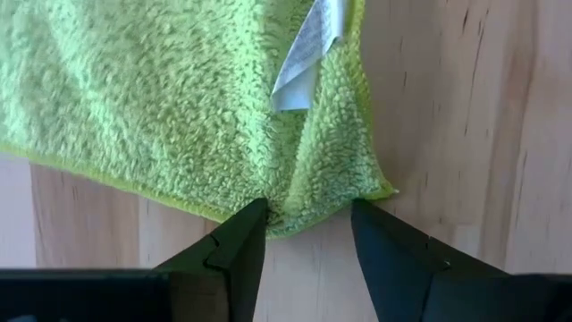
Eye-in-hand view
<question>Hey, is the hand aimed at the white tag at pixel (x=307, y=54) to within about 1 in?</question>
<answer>no</answer>
